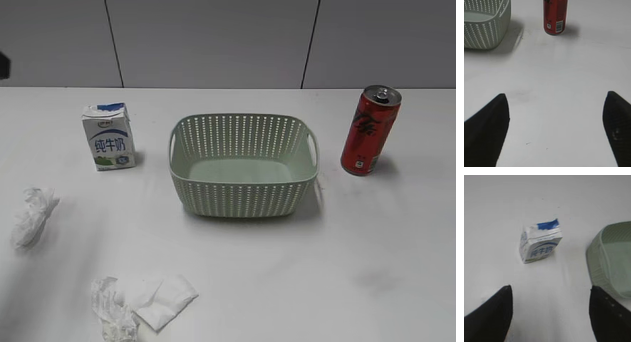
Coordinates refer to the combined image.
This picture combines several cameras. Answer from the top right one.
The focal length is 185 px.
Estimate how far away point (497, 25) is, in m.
0.37
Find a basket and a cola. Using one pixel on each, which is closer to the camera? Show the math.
Basket: pixel (475, 18), depth: about 48.7 cm
Cola: pixel (556, 8), depth: about 40.4 cm
Depths: 40.4 < 48.7
Answer: cola
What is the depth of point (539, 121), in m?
0.32
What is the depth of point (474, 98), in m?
0.34
